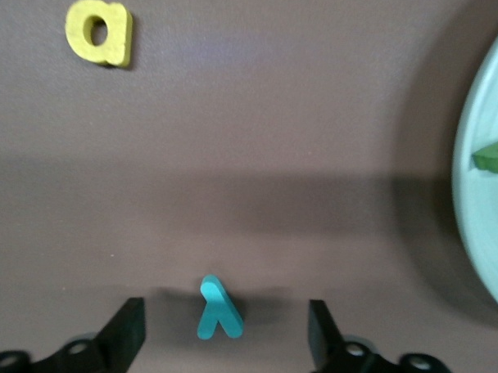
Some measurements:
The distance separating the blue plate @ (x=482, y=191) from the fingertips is 133 millimeters.
